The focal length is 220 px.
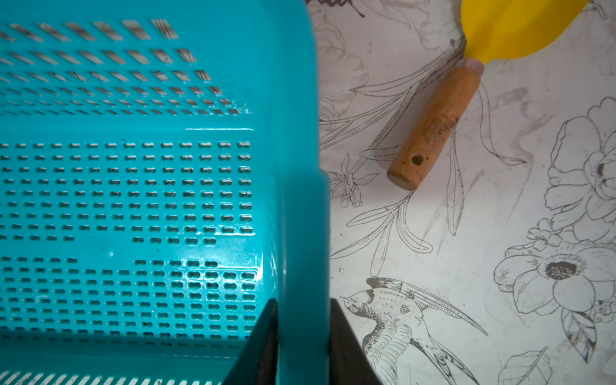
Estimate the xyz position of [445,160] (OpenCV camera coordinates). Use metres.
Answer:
(0.110, -0.020, 0.165)

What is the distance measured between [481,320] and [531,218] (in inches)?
3.40

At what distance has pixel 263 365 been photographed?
2.54 inches

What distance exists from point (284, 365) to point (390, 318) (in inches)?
5.81

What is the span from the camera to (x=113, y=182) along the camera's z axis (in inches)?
6.71

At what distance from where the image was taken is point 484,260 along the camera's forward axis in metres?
0.174

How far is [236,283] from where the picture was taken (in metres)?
0.172

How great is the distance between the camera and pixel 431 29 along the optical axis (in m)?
0.154

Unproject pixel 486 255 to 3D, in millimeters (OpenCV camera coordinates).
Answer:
(148, 50, 173)

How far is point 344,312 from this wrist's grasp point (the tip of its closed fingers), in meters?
0.108

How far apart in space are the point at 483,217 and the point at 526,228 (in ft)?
0.112

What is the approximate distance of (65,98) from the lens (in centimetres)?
13.5

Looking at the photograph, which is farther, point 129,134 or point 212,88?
point 129,134

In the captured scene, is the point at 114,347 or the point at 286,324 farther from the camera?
the point at 114,347

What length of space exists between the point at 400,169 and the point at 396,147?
0.034m

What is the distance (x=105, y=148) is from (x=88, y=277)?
0.334 feet

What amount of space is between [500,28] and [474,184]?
10.0cm

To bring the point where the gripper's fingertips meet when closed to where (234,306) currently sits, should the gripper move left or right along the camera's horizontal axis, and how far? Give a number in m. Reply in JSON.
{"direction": "left", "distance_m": 0.056}

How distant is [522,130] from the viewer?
16.0 centimetres

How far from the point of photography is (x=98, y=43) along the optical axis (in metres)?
0.093

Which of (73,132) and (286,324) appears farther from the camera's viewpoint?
(73,132)

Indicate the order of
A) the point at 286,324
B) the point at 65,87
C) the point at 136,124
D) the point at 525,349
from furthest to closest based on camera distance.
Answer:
the point at 525,349 → the point at 136,124 → the point at 65,87 → the point at 286,324

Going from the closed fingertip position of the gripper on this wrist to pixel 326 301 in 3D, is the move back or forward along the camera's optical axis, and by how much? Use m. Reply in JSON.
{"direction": "back", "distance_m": 0.028}

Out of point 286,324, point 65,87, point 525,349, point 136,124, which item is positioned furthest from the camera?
point 525,349

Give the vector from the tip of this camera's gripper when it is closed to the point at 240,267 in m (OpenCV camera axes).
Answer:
(-0.049, 0.007, 0.075)

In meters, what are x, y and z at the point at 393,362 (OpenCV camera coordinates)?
(0.080, 0.142, 0.189)

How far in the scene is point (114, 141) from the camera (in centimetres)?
16.3
